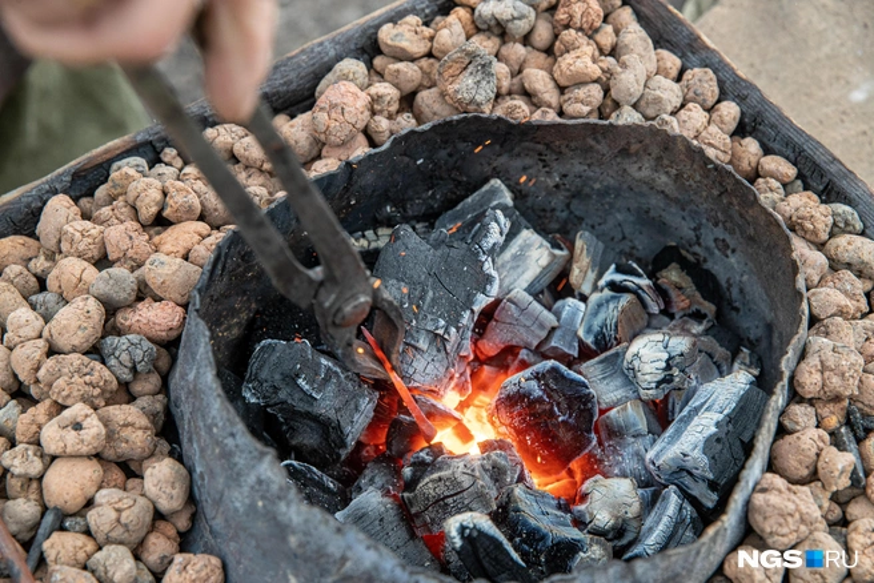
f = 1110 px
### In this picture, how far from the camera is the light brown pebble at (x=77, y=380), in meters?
Depth: 0.456 m.

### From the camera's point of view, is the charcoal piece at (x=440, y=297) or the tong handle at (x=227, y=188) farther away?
I'd go with the charcoal piece.

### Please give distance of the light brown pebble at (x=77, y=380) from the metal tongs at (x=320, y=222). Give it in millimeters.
I get 146 mm.

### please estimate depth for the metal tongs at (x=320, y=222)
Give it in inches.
14.9 in, roughly.

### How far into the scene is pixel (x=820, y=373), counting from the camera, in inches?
The camera is 18.3 in from pixel (x=820, y=373).

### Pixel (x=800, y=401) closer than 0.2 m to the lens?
no

